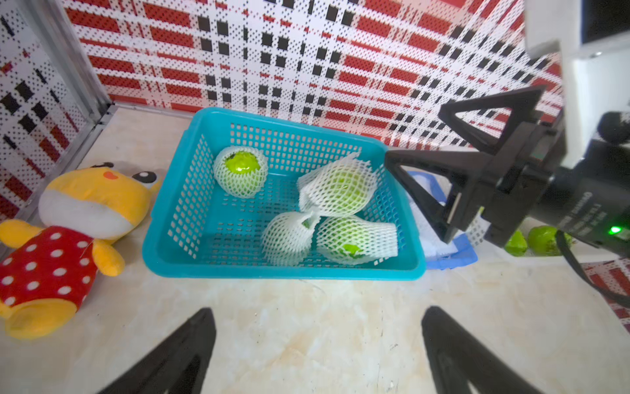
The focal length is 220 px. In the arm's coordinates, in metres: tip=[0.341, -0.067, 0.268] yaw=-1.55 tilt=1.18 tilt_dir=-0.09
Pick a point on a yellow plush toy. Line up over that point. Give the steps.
Yellow plush toy: at (68, 232)
Spot straight below the gripper: (269, 368)
Error right in the image ≈ -0.248 m
Error up in the image ≈ 0.108 m
Image right, in the arm's axes = (cos(yaw), sin(yaw)) = (cos(-1.55), sin(-1.55)) = (0.021, -1.000)
Image up, in the arm's axes = (-sin(yaw), cos(yaw)) = (1.000, 0.021)
Move = error right · image right + error up · image up = -0.248 · (0.021, -1.000) + 0.108 · (1.000, 0.021) = (0.103, 0.250) m
Goal = tip + move = (0.341, -0.067) + (0.103, 0.250) = (0.444, 0.183) m
Distance to move = √(0.103² + 0.250²) = 0.270 m
Lined up to begin with (within 0.02 m)? 0.270 ≥ 0.02, so no
